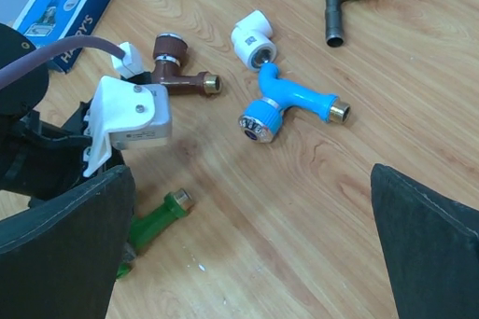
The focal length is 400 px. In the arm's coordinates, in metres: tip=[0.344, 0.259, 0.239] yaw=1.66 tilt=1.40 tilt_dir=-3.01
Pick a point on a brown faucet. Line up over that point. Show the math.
Brown faucet: at (171, 56)
Spot straight below the gripper: (316, 277)
Gap right in the picture ≈ -0.144 m
Gap up in the picture ≈ 0.242 m
Picture right, in the arm's axes = (cos(yaw), sin(yaw)) = (cos(1.66), sin(1.66)) = (-0.089, 0.996)
Picture up, in the arm's axes = (-sin(yaw), cos(yaw)) = (-0.996, -0.089)
Move = gap right × picture right + gap up × picture up = -0.144 × (-0.089, 0.996) + 0.242 × (-0.996, -0.089) = (-0.228, -0.165) m
Target = tip + move = (0.344, 0.259) + (-0.228, -0.165) = (0.116, 0.094) m
Length of the move = √((-0.228)² + (-0.165)²) = 0.281 m
Lined up before the move (within 0.02 m)? 0.281 ≥ 0.02, so no
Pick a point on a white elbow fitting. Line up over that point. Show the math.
White elbow fitting: at (256, 48)
Spot straight below the gripper: (316, 277)
Gap right in the picture ≈ -0.040 m
Gap up in the picture ≈ 0.220 m
Picture right, in the arm's axes = (cos(yaw), sin(yaw)) = (cos(1.66), sin(1.66)) = (-0.089, 0.996)
Picture up, in the arm's axes = (-sin(yaw), cos(yaw)) = (-0.996, -0.089)
Move = gap right × picture right + gap up × picture up = -0.040 × (-0.089, 0.996) + 0.220 × (-0.996, -0.089) = (-0.216, -0.059) m
Target = tip + move = (0.344, 0.259) + (-0.216, -0.059) = (0.128, 0.200) m
Length of the move = √((-0.216)² + (-0.059)²) = 0.224 m
Lined up before the move (within 0.02 m)? 0.224 ≥ 0.02, so no
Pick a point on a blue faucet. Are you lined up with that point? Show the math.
Blue faucet: at (286, 95)
Spot straight below the gripper: (316, 277)
Gap right in the picture ≈ -0.013 m
Gap up in the picture ≈ 0.167 m
Picture right, in the arm's axes = (cos(yaw), sin(yaw)) = (cos(1.66), sin(1.66)) = (-0.089, 0.996)
Picture up, in the arm's axes = (-sin(yaw), cos(yaw)) = (-0.996, -0.089)
Move = gap right × picture right + gap up × picture up = -0.013 × (-0.089, 0.996) + 0.167 × (-0.996, -0.089) = (-0.165, -0.028) m
Target = tip + move = (0.344, 0.259) + (-0.165, -0.028) = (0.179, 0.231) m
Length of the move = √((-0.165)² + (-0.028)²) = 0.167 m
Lined up (within 0.02 m)? 0.167 ≥ 0.02, so no
